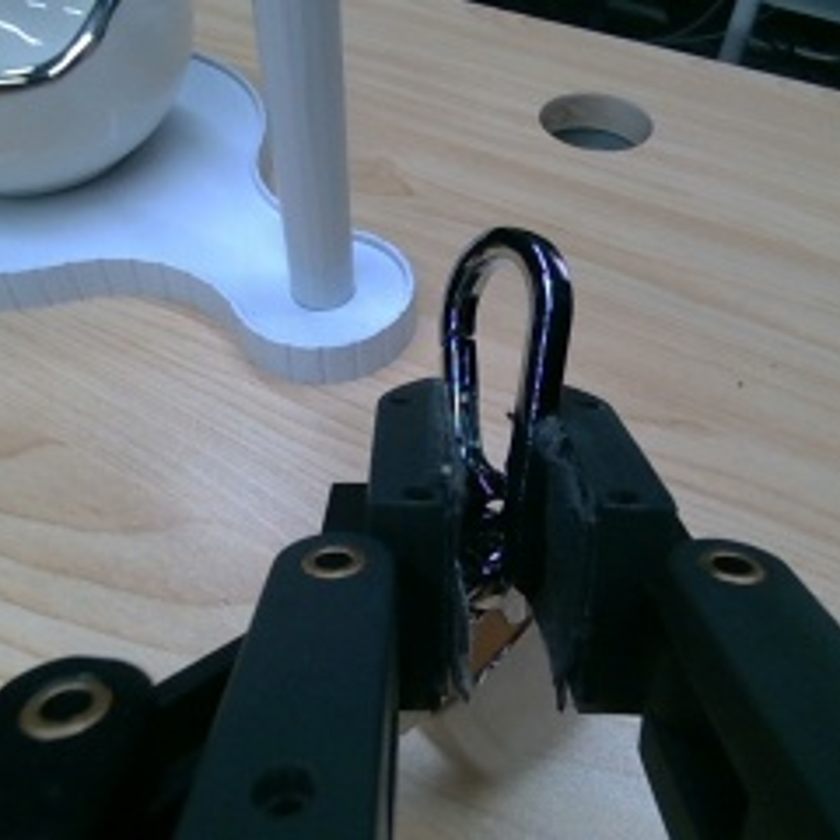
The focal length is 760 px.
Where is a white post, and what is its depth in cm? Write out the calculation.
Pixel: (299, 43)
Endpoints: (270, 155), (344, 151)
Size in the image = sqrt((344 - 270)^2 + (155 - 151)^2) = 74 px
Actual size ≈ 1.9 cm
Distance from the camera = focal length * actual size / size in the image = 760 * 1.9 / 74 = 19.5 cm
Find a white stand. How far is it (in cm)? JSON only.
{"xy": [166, 232], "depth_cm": 25.9}
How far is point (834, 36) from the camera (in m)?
1.687
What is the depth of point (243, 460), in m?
0.215
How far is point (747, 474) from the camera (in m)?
0.215
